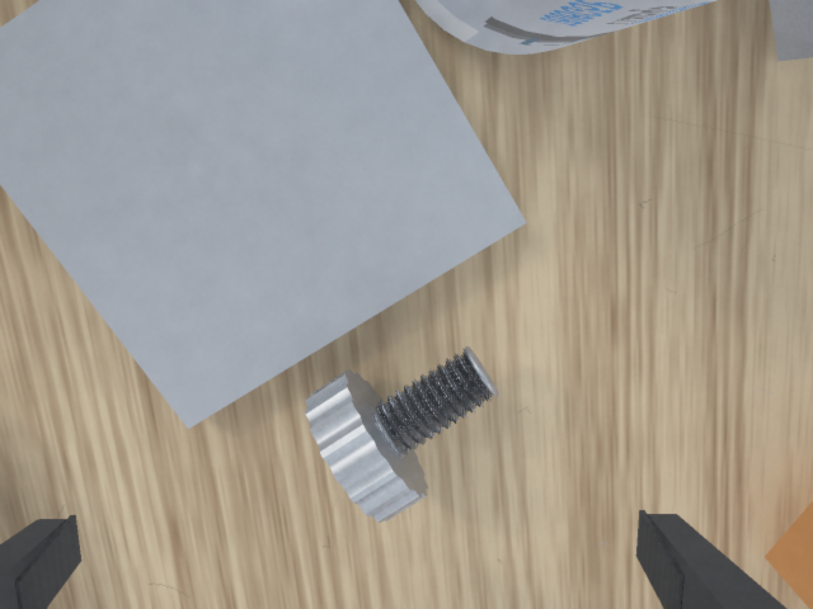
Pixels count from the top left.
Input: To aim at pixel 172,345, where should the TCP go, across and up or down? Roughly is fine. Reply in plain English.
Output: 5 cm left and 2 cm up in the end effector's frame.
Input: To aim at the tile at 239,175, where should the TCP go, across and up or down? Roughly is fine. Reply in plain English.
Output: 3 cm left and 6 cm up in the end effector's frame.
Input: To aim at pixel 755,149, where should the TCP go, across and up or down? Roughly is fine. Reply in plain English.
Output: 10 cm right and 7 cm up in the end effector's frame.
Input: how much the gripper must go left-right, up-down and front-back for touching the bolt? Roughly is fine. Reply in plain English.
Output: Roughly 1 cm right, 0 cm up and 5 cm forward.
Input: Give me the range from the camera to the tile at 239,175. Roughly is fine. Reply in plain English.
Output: Roughly 19 cm.
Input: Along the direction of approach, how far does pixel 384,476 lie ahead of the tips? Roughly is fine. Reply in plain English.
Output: 3 cm forward.
